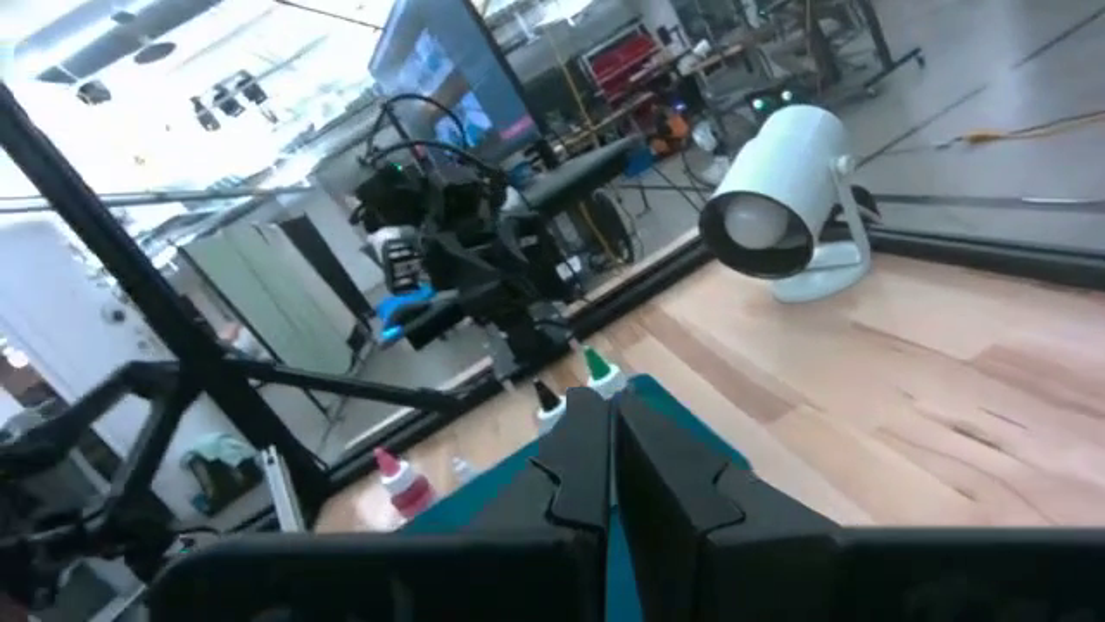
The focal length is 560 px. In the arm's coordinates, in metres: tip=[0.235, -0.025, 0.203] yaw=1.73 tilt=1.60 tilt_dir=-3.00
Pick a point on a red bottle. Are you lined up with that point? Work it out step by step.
Red bottle: pixel (404, 482)
Spot straight below the gripper: below the picture
Error right in the picture ~ -0.232 m
Error up in the picture ~ 0.311 m
Picture right, in the arm's axes = (cos(yaw), sin(yaw)) = (cos(1.73), sin(1.73)) = (-0.159, 0.987)
Picture up, in the arm's axes = (-sin(yaw), cos(yaw)) = (-0.987, -0.159)
Move = error right * picture right + error up * picture up = -0.232 * (-0.159, 0.987) + 0.311 * (-0.987, -0.159) = (-0.270, -0.278) m
New position = tip + move = (0.235, -0.025) + (-0.270, -0.278) = (-0.035, -0.303) m
Distance to move = sqrt((-0.270)**2 + (-0.278)**2) = 0.388 m
Lined up (within 0.02 m)? 0.388 >= 0.02, so no
